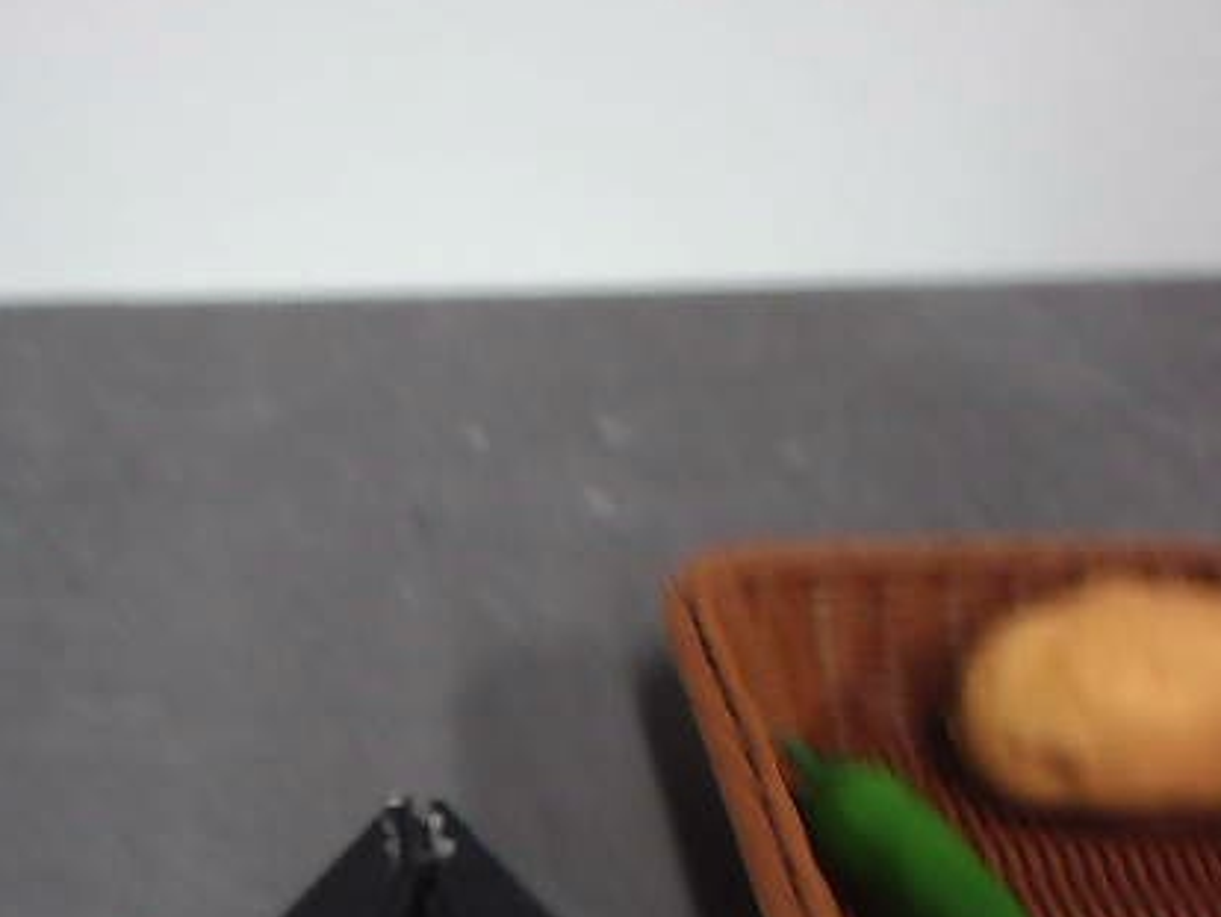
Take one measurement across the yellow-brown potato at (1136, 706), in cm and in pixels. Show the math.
True span ~ 6.4 cm
Edge pixels: (1136, 579), (1136, 812)
Apparent span = 812 - 579 = 233 px
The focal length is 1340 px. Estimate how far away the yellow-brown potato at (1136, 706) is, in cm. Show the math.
Distance from the camera = focal length * true span / apparent span = 1340 * 6.4 / 233 = 36.8 cm
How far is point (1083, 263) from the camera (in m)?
0.807
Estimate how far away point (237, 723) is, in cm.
43.9
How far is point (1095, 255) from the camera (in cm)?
80.4
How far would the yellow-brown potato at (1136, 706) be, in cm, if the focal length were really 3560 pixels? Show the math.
Distance from the camera = focal length * true span / apparent span = 3560 * 6.4 / 233 = 97.8 cm
